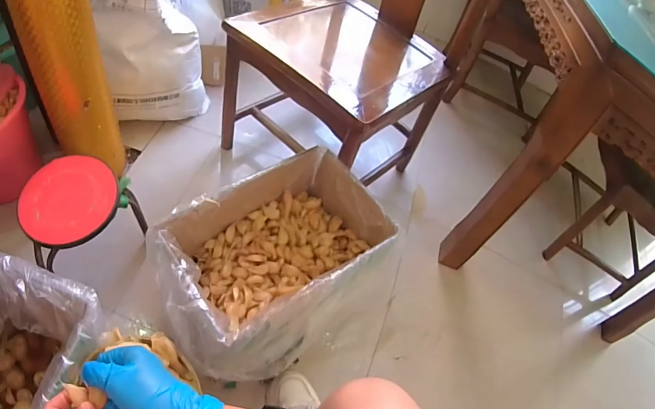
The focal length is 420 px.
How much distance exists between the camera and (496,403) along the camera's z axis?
86.5cm

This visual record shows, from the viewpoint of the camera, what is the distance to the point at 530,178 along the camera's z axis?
2.618 feet

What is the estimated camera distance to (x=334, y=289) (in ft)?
2.245

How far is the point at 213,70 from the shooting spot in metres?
1.244

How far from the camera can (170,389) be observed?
292mm

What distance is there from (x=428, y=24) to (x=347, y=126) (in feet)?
3.646

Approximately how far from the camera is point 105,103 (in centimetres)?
83.7

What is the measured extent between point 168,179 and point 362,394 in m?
0.875

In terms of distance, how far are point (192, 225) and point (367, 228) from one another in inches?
13.26

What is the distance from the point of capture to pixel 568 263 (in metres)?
1.211

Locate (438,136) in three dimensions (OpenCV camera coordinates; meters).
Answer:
(0.367, -0.225, 1.324)

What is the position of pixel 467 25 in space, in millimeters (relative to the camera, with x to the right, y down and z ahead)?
(329, -395, 831)

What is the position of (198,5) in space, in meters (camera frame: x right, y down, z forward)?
(-0.365, -0.644, 1.173)

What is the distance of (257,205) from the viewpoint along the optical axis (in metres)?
0.832

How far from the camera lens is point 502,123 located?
4.540 feet
